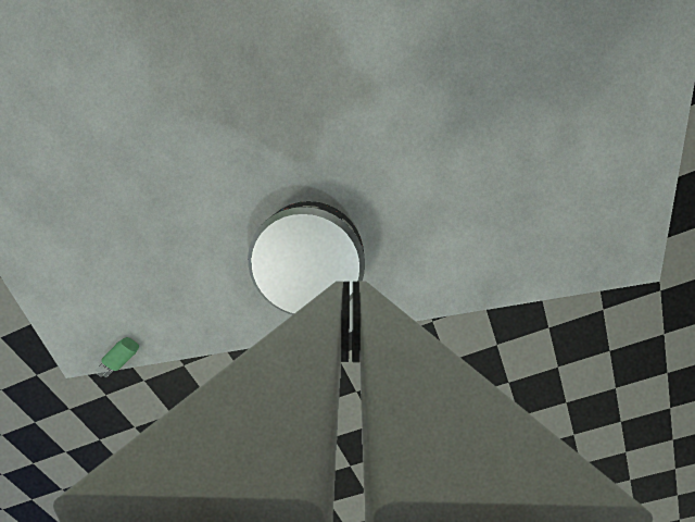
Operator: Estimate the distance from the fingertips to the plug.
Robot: 27.3 centimetres
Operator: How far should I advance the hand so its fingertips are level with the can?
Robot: 9.9 centimetres
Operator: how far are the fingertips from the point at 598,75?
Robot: 23.6 centimetres
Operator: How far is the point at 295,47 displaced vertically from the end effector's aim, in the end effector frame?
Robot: up: 11.7 centimetres
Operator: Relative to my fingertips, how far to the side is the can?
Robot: left: 3.3 centimetres
